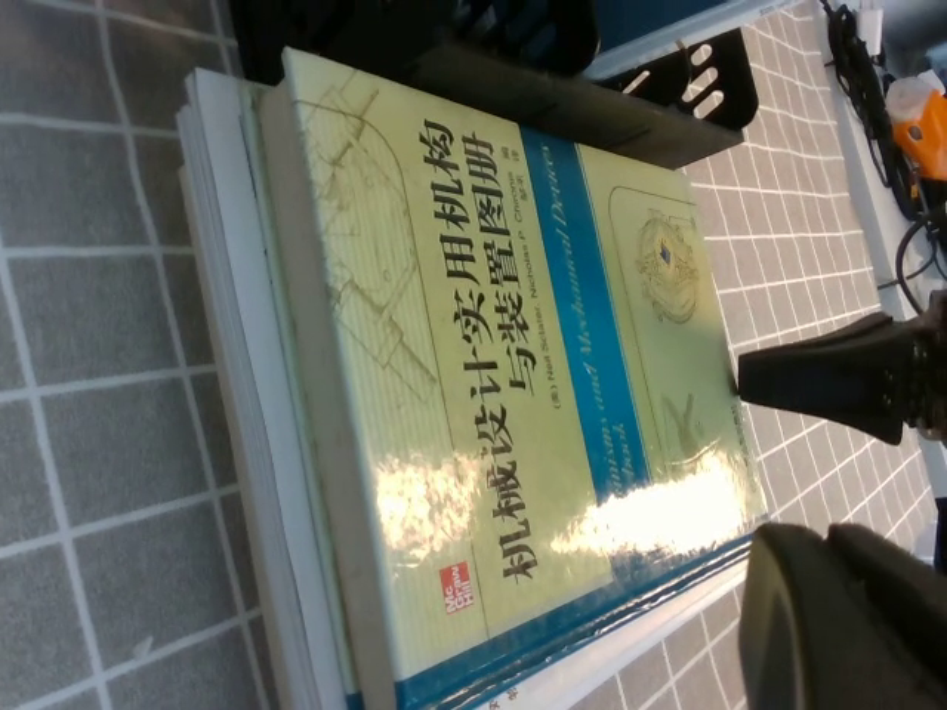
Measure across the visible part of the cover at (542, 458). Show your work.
Physical size ≈ 19.8 cm
Edges: (508, 122), (563, 653)
Apparent size = sqrt((563 - 508)^2 + (653 - 122)^2) = 534 px
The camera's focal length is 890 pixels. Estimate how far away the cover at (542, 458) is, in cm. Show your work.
Depth = focal length * physical size / apparent size = 890 * 19.8 / 534 = 33.0 cm
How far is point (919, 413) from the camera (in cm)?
39.7
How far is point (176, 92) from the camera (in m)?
0.326
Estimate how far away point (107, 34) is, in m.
0.311
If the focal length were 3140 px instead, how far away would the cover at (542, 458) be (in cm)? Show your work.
Depth = focal length * physical size / apparent size = 3140 * 19.8 / 534 = 116.4 cm
